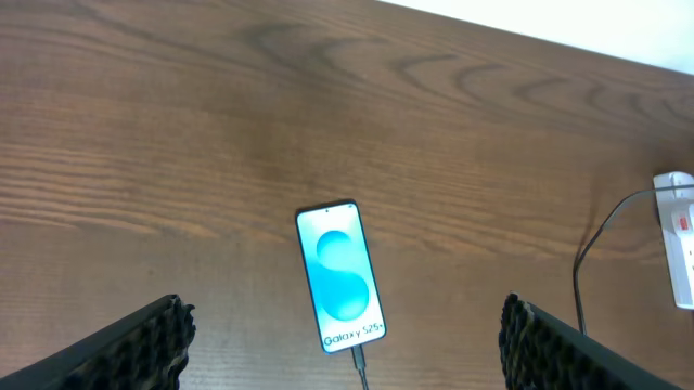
Question: Measured from the camera's view, what's the offset of the white adapter seen at (676, 200) from the phone seen at (350, 320) in left/right, up/down and forward/back?
Answer: 493 mm right, 129 mm up and 140 mm forward

Question: With an aperture of 90 mm, is the gripper too narrow for the phone seen at (350, 320)? Yes or no?
Answer: No

